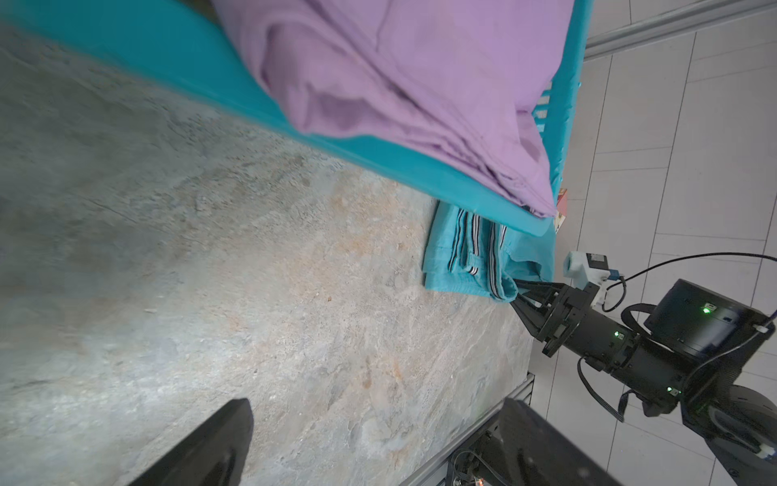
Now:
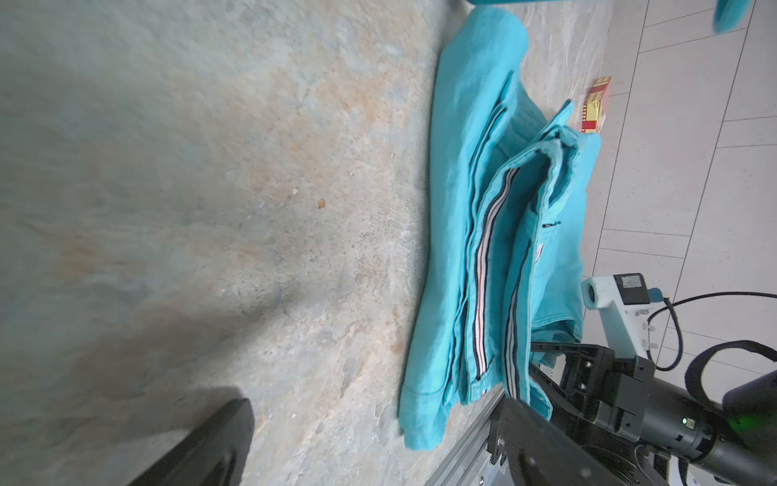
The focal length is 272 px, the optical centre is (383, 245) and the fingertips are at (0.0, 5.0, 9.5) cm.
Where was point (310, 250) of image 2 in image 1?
[320, 323]
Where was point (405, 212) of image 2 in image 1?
[378, 300]
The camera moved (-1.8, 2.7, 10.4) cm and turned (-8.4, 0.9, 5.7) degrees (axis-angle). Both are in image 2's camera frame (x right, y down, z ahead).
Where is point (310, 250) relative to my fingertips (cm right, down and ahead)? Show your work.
Same point in image 1: (320, 323)
Lens distortion: small, but non-square pixels can throw off triangulation
Estimated depth ≈ 10.7 cm
Right of the camera = (x − centre x) × depth ÷ focal length = (310 − 383) × 10.7 ÷ 272 = -2.9 cm
Down from the camera = (y − centre y) × depth ÷ focal length = (250 − 245) × 10.7 ÷ 272 = 0.2 cm
From the fingertips = (right, down, depth) − fingertips = (-2.9, 0.2, 10.7) − (0.0, 5.0, 9.5) = (-2.9, -4.8, 1.2) cm
Is that point where the fingertips would close? no
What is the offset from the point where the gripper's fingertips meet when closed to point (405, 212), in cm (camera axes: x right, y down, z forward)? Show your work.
Same point in image 1: (378, 300)
Lens distortion: small, but non-square pixels can throw off triangulation
Estimated depth ≈ 14.4 cm
Right of the camera = (x − centre x) × depth ÷ focal length = (405 − 383) × 14.4 ÷ 272 = 1.2 cm
Down from the camera = (y − centre y) × depth ÷ focal length = (212 − 245) × 14.4 ÷ 272 = -1.7 cm
From the fingertips = (right, down, depth) − fingertips = (1.2, -1.7, 14.4) − (0.0, 5.0, 9.5) = (1.2, -6.7, 4.9) cm
Is that point where the fingertips would close? no
